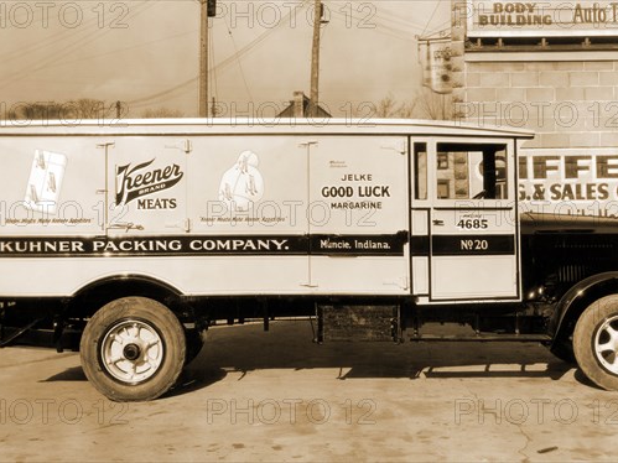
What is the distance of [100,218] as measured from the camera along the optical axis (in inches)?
258

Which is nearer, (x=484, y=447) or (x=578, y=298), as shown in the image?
(x=484, y=447)

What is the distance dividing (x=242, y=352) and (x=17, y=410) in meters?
3.18

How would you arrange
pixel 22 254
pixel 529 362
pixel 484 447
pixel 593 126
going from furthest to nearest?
pixel 593 126
pixel 529 362
pixel 22 254
pixel 484 447

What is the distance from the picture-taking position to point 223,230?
658 cm

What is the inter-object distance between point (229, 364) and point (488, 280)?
3.34 metres

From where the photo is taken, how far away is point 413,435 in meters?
5.35

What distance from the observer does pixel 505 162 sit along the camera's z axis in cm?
683

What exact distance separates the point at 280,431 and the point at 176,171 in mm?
2693

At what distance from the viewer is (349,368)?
7.80 m

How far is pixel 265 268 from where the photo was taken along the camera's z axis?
6.58m

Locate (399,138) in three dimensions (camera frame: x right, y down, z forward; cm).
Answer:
(90, -93, 663)

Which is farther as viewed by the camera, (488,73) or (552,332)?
(488,73)

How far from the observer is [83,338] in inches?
258

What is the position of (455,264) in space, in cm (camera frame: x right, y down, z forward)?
(147, 33, 668)

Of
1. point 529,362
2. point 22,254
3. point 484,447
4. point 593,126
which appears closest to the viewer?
point 484,447

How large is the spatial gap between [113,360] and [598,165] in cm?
944

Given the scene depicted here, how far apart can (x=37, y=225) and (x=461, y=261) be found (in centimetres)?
417

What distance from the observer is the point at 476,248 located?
6.71m

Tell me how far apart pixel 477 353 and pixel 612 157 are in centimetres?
578

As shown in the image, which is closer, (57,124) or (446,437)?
(446,437)

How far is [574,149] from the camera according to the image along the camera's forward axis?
12.1m

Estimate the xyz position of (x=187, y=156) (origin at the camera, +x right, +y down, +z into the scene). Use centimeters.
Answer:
(-119, -73, 659)
